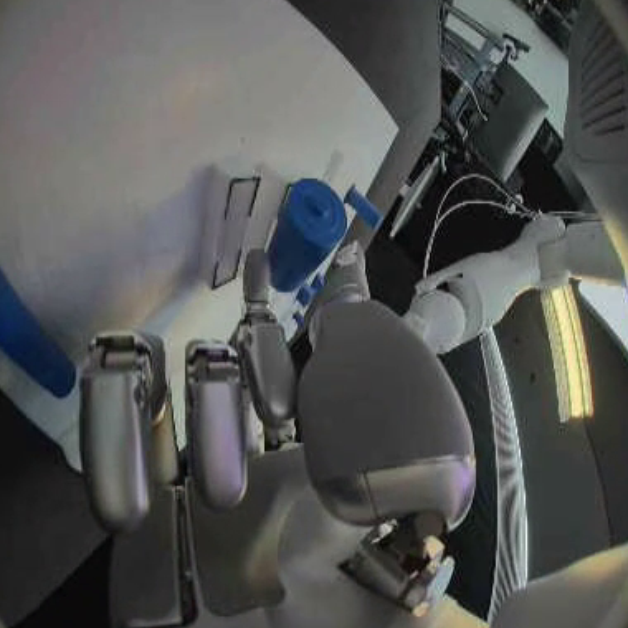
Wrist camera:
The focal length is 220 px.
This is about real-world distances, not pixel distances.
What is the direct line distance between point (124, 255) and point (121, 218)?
Best guess: 0.014 m.
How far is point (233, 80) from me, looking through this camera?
About 0.065 m from the camera.
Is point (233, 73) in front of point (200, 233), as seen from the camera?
Yes
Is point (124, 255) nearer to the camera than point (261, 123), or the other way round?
The nearer one is point (124, 255).
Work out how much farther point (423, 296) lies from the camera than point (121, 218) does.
0.272 m more distance.
